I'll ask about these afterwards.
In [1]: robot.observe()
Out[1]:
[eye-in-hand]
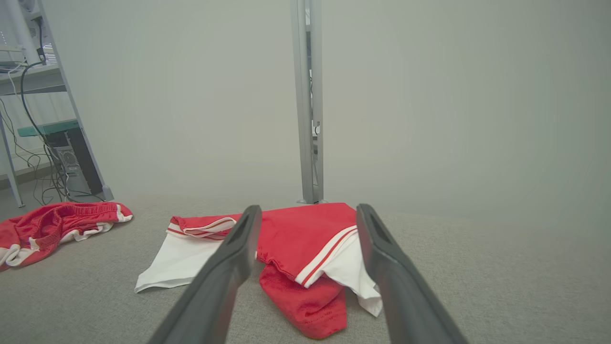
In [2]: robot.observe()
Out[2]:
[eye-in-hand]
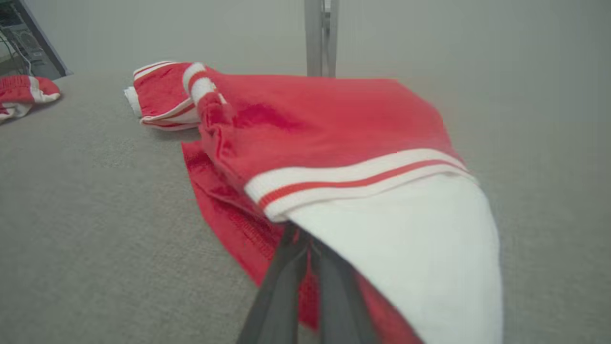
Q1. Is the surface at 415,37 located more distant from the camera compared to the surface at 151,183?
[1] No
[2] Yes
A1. [2]

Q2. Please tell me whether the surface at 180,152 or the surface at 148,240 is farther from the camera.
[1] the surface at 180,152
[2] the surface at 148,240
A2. [1]

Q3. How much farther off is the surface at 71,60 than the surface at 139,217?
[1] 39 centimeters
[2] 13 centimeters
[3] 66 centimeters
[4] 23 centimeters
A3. [3]

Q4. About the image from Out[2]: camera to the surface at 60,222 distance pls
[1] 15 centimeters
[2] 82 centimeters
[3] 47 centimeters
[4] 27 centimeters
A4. [1]

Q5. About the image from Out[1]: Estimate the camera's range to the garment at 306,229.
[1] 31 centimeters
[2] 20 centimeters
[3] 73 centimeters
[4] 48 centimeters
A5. [1]

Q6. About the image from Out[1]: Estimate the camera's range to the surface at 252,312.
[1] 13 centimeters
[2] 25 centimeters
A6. [2]

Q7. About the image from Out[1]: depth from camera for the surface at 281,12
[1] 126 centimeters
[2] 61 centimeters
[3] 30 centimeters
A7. [2]

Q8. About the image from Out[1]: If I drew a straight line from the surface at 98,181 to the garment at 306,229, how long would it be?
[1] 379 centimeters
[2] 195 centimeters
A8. [2]

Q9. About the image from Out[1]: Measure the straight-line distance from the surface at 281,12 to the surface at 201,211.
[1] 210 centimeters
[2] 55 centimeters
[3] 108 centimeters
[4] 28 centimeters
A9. [2]

